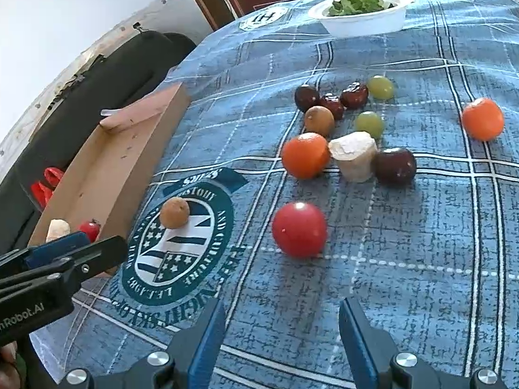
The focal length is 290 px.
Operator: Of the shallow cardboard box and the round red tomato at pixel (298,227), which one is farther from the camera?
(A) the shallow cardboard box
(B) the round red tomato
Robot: A
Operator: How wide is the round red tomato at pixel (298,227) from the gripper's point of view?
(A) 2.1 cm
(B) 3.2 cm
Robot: B
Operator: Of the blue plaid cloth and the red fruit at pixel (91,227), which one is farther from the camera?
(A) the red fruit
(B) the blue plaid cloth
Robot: A
